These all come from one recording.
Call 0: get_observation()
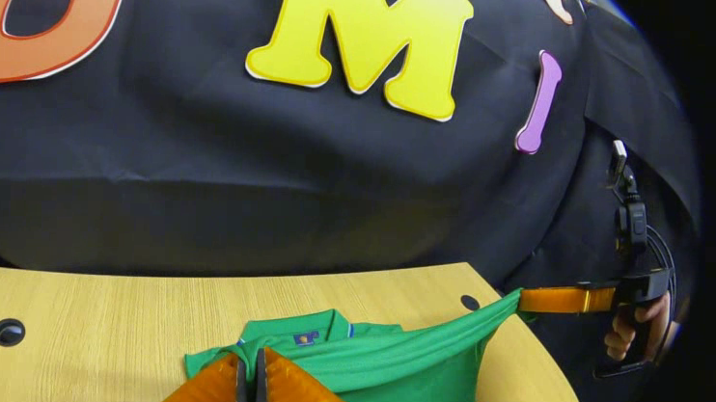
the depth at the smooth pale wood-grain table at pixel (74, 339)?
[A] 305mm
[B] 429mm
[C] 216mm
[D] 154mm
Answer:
[C]
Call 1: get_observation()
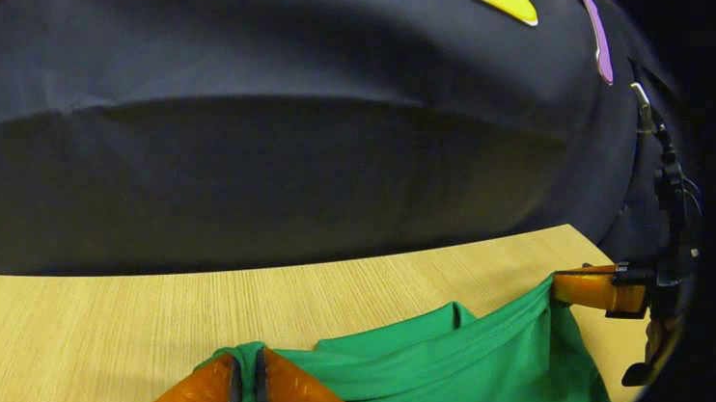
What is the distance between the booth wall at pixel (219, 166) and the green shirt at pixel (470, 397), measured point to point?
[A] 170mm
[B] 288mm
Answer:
[B]
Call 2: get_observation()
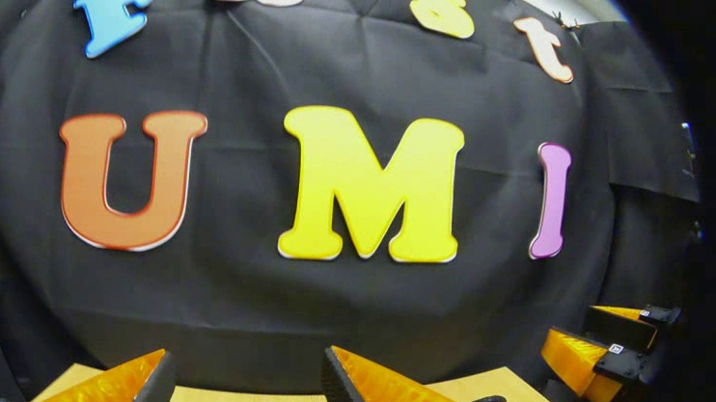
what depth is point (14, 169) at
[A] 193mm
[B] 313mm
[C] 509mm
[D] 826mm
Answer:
[B]
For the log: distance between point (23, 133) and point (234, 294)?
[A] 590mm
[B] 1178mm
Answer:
[A]
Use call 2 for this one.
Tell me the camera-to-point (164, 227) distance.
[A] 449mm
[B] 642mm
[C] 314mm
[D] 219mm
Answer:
[A]
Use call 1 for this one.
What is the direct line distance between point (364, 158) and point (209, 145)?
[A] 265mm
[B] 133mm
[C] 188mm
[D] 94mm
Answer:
[B]
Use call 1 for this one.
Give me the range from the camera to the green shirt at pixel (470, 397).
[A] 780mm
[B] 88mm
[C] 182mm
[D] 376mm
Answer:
[C]
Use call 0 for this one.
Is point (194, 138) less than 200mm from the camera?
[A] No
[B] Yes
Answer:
[A]
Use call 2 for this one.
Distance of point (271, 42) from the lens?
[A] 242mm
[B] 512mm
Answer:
[B]
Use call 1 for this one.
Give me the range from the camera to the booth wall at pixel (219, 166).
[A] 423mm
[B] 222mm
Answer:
[B]
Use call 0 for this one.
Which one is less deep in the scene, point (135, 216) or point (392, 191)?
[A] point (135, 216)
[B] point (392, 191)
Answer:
[A]
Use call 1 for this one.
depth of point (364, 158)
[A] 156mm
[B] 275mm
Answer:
[B]
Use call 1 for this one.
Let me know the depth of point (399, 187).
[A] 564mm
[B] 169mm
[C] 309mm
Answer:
[C]
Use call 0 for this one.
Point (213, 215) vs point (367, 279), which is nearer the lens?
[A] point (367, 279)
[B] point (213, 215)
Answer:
[B]
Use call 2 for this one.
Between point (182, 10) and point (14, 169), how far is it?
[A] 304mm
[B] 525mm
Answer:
[B]
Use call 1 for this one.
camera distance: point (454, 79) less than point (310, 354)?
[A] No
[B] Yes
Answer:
[A]
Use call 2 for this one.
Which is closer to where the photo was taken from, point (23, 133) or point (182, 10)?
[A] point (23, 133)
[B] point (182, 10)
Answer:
[A]
